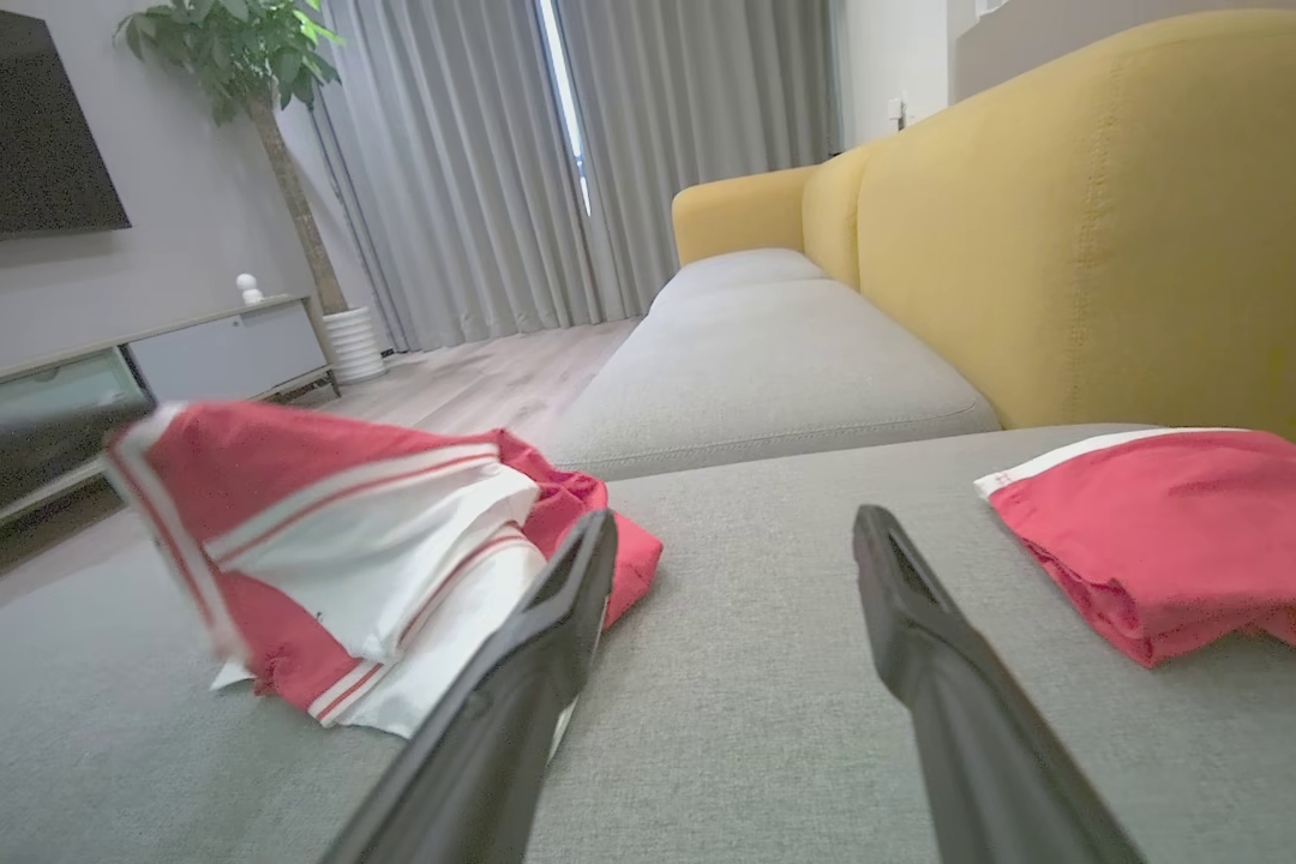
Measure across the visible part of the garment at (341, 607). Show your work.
Actual size ≈ 15.0 cm
Endpoints: (329, 725), (362, 422)
Apparent size = √((362 - 329)² + (725 - 422)²) = 305 px
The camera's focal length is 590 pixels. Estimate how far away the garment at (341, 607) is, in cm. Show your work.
Distance from the camera = focal length · actual size / apparent size = 590 · 15.0 / 305 = 29.0 cm
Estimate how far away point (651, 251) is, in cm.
352.9
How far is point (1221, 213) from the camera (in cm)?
49.2
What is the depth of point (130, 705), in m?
0.30
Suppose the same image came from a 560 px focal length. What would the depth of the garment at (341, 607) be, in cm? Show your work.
Distance from the camera = focal length · actual size / apparent size = 560 · 15.0 / 305 = 27.5 cm
